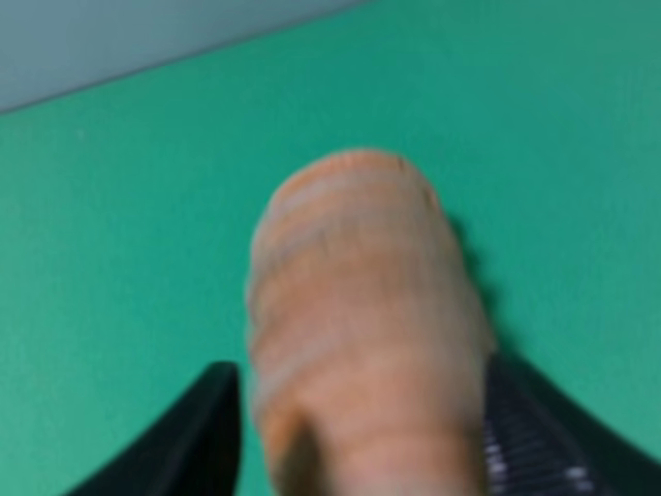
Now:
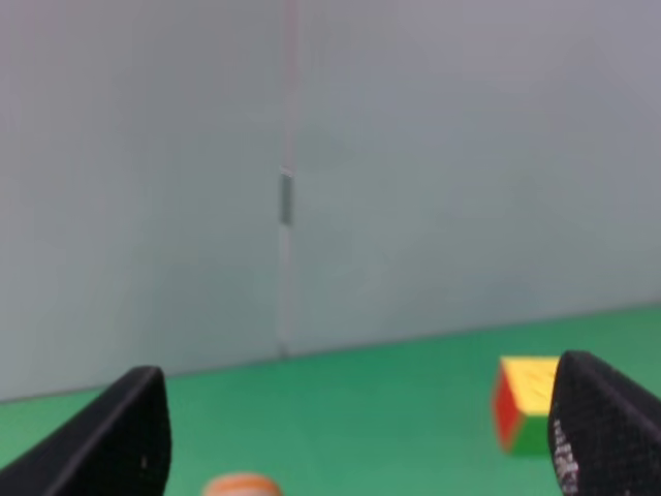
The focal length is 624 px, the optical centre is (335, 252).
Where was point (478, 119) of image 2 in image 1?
out of view
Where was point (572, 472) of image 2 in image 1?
on the gripper
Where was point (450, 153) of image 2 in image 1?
out of view
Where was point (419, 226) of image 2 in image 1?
out of view
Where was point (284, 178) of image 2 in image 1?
out of view
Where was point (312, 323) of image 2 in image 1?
out of view
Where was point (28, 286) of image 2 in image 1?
out of view
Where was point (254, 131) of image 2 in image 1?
out of view
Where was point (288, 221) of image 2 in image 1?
out of view
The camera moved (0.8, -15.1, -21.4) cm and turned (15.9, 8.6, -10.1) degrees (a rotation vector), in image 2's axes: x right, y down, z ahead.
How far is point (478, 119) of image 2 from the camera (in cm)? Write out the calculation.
Same point in image 1: out of view, so can't triangulate
Depth by eye: about 56.1 cm
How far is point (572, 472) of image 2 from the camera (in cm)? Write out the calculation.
Same point in image 1: it moves with the camera, so can't triangulate
Depth by eye: about 11.7 cm
